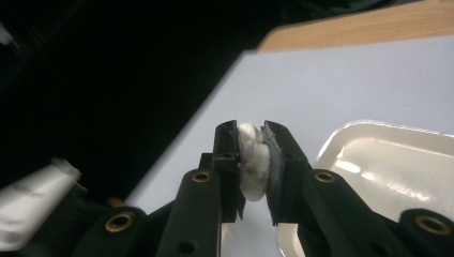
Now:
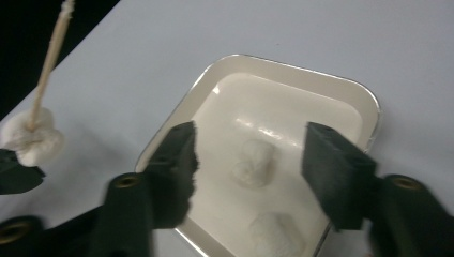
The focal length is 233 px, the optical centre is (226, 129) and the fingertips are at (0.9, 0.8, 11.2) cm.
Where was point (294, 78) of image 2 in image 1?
[429, 143]
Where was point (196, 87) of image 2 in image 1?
[324, 154]
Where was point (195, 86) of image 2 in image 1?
[323, 153]
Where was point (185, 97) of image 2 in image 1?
[315, 165]
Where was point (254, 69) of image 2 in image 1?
[381, 133]
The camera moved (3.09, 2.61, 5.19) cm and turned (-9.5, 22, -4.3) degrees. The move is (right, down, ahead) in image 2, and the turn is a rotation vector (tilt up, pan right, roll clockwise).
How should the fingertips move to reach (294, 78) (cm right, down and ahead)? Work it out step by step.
In image 1: (429, 143)
Lens distortion: small
Corrected for the turn = (429, 143) rotated by (9.5, -22, 4.3) degrees = (307, 114)
Parallax in y = 114 - 78 = 36 px
Pixels from centre = 114 - 129 = -15 px
Depth = (focal length × move down - pixels from centre × move ahead) / parallax = (233 × 2.61 - (-15) × 5.19) / 36 = (608.13 - (-77.85)) / 36 = 685.98 / 36 = 19.1 cm
Right of the camera = (x - centre x) × depth / focal length = (294 - 226) × 19.1 / 233 = 5.6 cm
Down from the camera = (y - centre y) × depth / focal length = (78 - 129) × 19.1 / 233 = -4.2 cm
From the fingertips = (right, down, depth) - fingertips = (5.6, -4.2, 19.1) - (0.9, 0.8, 11.2) = (4.7, -5.0, 7.9) cm
If I closed now, would that point be between the fingertips? no
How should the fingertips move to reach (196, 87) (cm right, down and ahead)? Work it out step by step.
In image 1: (324, 154)
Lens distortion: small
Corrected for the turn = (324, 154) rotated by (9.5, -22, 4.3) degrees = (228, 118)
Parallax in x = 228 - 196 = 32 px
Pixels from centre = 228 - 226 = 2 px
Depth = (focal length × move right - pixels from centre × move ahead) / parallax = (233 × 3.09 - 2 × 5.19) / 32 = (719.97 - 10.38) / 32 = 709.59 / 32 = 22.2 cm
Right of the camera = (x - centre x) × depth / focal length = (196 - 226) × 22.2 / 233 = -2.9 cm
Down from the camera = (y - centre y) × depth / focal length = (87 - 129) × 22.2 / 233 = -4.0 cm
From the fingertips = (right, down, depth) - fingertips = (-2.9, -4.0, 22.2) - (0.9, 0.8, 11.2) = (-3.8, -4.8, 11.0) cm
If I closed now, would that point be between the fingertips? no
